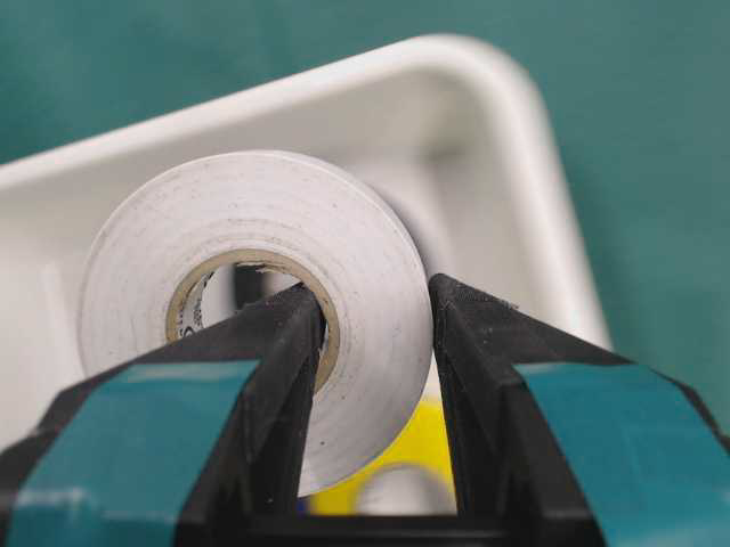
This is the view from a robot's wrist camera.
Query: Quick one: depth of the white tape roll @ (372, 301) (millimetres)?
Result: Looks like 135 mm.
Query: Quick sanity check: the white case @ (536, 149) more than 80 mm out from the camera? True or false?
Result: True
Query: distance from camera to the surface at (161, 460) (millimetres)?
Result: Approximately 73 mm.
Query: Is the surface at (144, 237) set back farther from the camera than the surface at (148, 171)? True or false?
Result: False
Query: From the white case @ (536, 149), how far is the surface at (161, 460) (millimetres)?
Result: Roughly 148 mm in a straight line.
